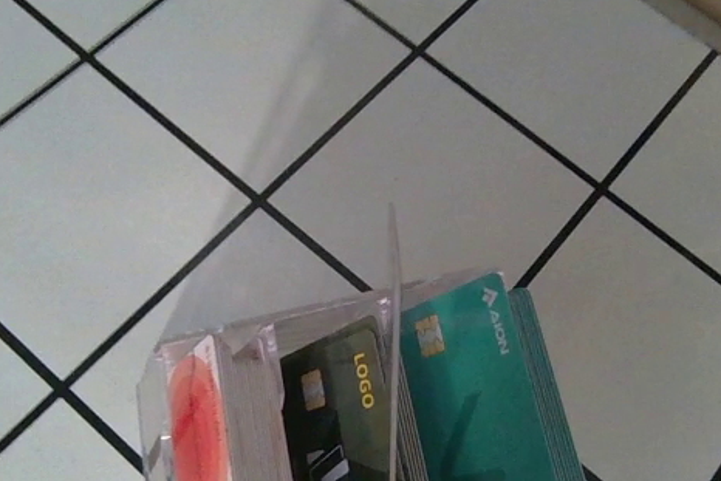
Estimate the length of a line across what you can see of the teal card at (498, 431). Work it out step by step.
Physical size ≈ 3.2 cm
Endpoints: (425, 451), (540, 420)
Apparent size = √((540 − 425)² + (451 − 420)²) = 119 px
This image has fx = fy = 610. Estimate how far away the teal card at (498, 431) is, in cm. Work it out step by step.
Distance = focal length × physical size ÷ apparent size = 610 × 3.2 ÷ 119 = 16.4 cm
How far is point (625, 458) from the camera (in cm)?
22.2
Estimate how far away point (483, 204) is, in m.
0.25
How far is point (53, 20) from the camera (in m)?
0.26
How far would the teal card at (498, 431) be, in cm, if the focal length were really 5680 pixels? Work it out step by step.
Distance = focal length × physical size ÷ apparent size = 5680 × 3.2 ÷ 119 = 152.7 cm
